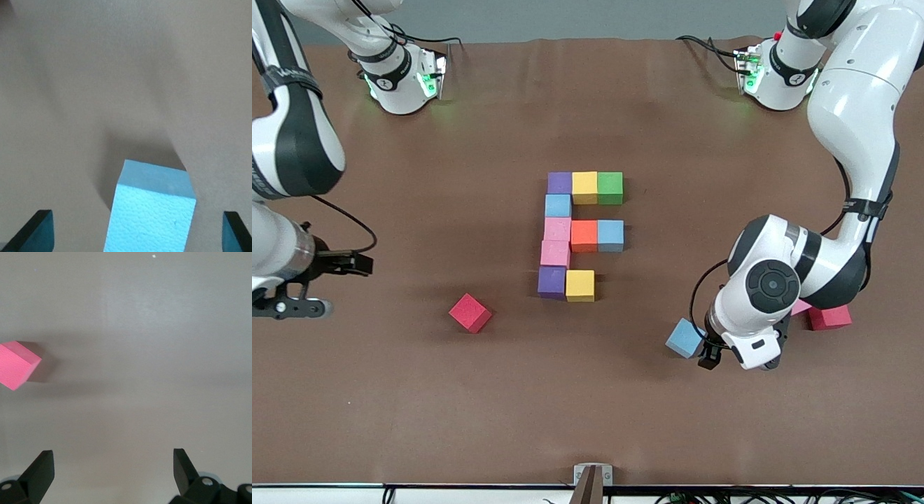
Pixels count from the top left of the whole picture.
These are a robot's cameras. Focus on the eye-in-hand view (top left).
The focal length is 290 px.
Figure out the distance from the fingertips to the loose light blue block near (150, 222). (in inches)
2.0 inches
